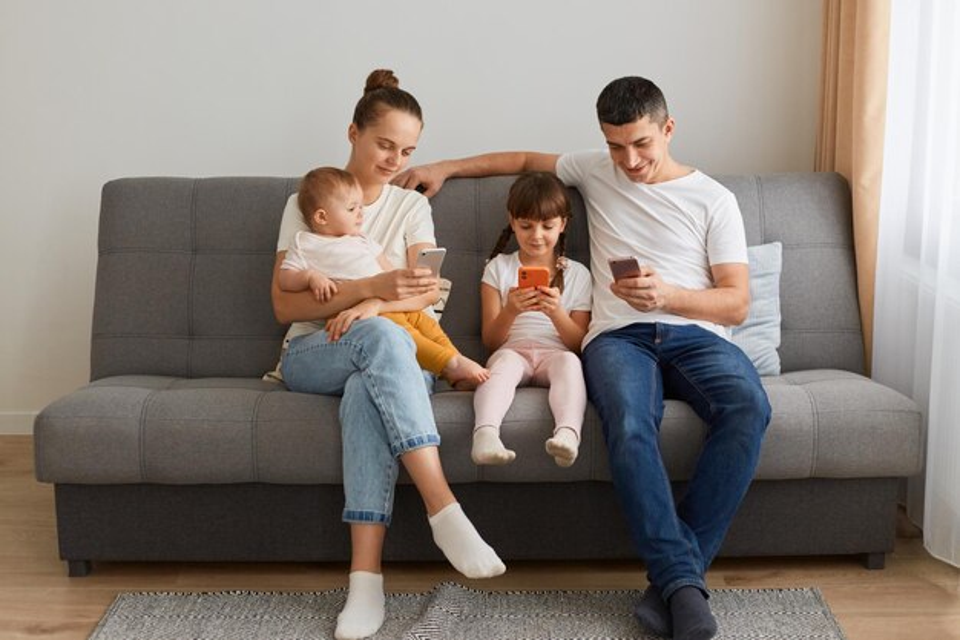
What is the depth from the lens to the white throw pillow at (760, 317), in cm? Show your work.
Edge pixels: (763, 244), (761, 375)
True span across the view ≈ 33.4 cm
Apparent span = √((763 − 761)² + (375 − 244)²) = 131 px
Focal length ≈ 1180 px
Distance = focal length × true span / apparent span = 1180 × 33.4 / 131 = 300.9 cm
